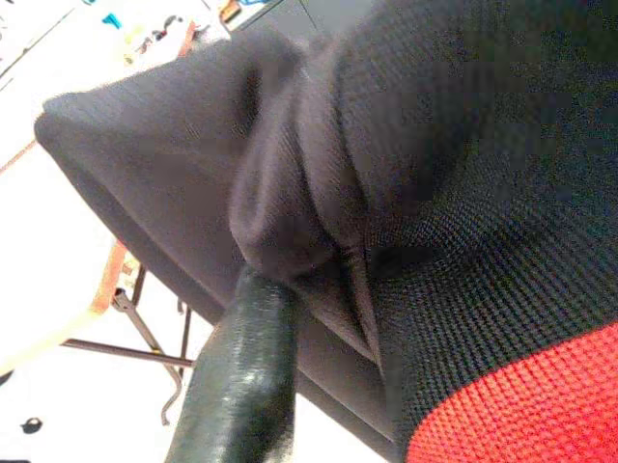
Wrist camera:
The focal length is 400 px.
Prompt: What distance is the spot at pixel (174, 63) from the camera at?
Response: About 2.8 inches from the camera.

Prompt: Which is at a greater distance from the camera, the spot at pixel (84, 111) or the spot at pixel (44, 331)?
Response: The spot at pixel (44, 331) is the farther one.

Prompt: At what distance from the camera does the spot at pixel (270, 276) appear?
Response: It's about 3.1 inches away.

Prompt: Quick check: how far is the spot at pixel (174, 63) from the spot at pixel (425, 239)?
Response: That's roughly 2.2 inches.

Prompt: What distance is there between the spot at pixel (44, 331) and the spot at pixel (84, 111)?
Response: I get 13.3 inches.

Prompt: What's the spatial distance between the spot at pixel (458, 264) and the spot at pixel (270, 276)?
Response: ~1.4 inches

